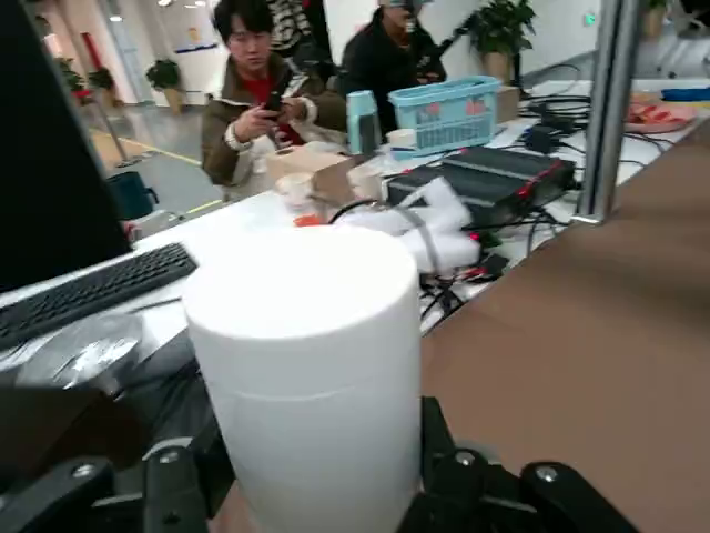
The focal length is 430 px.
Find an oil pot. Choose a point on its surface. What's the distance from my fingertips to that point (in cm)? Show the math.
Where the fingertips would meet: pixel (334, 412), depth ≈ 15.6 cm
Oil pot: pixel (304, 366), depth ≈ 8.3 cm
Forward = object depth − fingertip depth = 8.3 − 15.6 = -7.3 cm
Right of the fingertips ≈ -0.2 cm
Down from the fingertips ≈ -3.2 cm
Straight-line distance = √(forward² + right² + down²) = √((-7.3)² + (-0.2)² + (-3.2)²) = 8.0 cm
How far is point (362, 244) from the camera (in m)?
0.112
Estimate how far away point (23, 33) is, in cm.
38.8
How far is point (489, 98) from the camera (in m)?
1.107
